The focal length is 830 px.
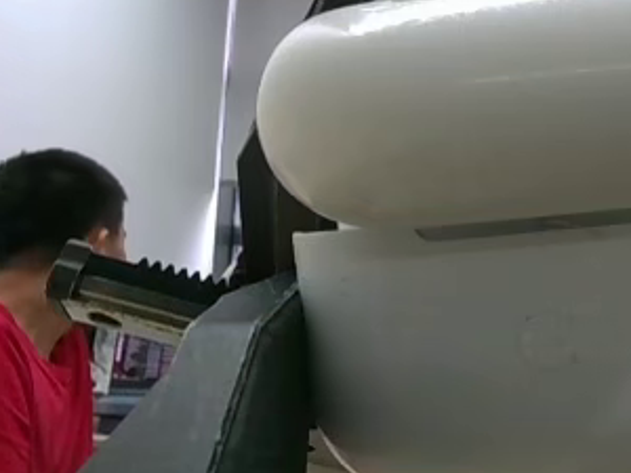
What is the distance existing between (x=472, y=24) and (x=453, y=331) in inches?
1.25

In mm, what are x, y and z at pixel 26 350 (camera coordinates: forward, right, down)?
(1088, -354, 142)

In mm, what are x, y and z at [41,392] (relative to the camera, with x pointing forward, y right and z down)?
(1094, -339, 196)

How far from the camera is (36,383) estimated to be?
1.088 meters

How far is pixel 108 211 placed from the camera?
119.3 centimetres

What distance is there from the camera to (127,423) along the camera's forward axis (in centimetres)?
7.2

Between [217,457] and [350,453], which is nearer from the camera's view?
[217,457]

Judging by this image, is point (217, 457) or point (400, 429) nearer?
point (217, 457)

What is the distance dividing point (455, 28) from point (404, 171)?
15mm

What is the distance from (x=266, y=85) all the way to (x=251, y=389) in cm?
3.1

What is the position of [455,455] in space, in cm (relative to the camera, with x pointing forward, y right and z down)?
(8.8, 1.5, 2.4)

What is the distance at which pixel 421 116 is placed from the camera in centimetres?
7.7

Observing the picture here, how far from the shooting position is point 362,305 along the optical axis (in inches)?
3.54

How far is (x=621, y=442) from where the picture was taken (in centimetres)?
8.4

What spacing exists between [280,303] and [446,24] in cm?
3.5

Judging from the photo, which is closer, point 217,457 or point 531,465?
point 217,457

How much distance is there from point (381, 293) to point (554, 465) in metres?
0.026

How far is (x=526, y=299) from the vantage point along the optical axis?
0.280ft

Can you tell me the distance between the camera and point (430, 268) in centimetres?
8.8

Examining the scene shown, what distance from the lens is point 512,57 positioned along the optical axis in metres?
0.076
